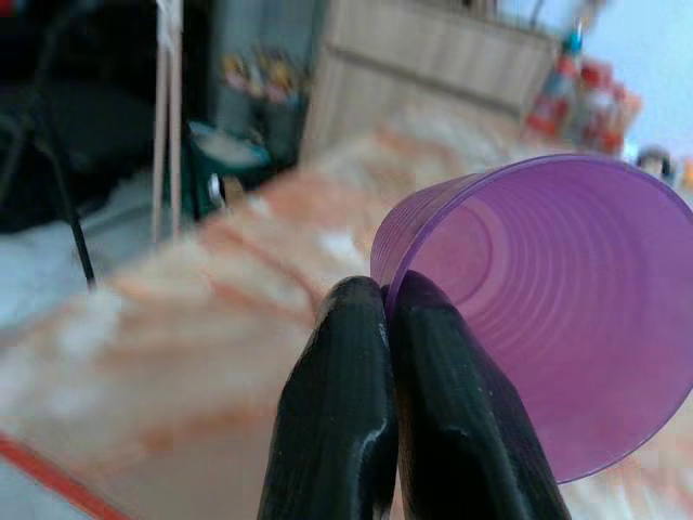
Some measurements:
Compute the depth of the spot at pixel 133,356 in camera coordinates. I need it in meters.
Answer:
0.182m or so.
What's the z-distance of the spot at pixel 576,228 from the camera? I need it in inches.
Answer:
The spot at pixel 576,228 sits about 5.3in away.
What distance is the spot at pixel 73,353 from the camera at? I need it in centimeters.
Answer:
17.6cm or so.
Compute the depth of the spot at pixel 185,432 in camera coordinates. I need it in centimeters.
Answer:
The depth is 16.0cm.
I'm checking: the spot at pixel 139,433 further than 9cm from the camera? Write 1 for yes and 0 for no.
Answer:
1
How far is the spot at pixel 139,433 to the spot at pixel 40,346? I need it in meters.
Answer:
They're about 0.060m apart.
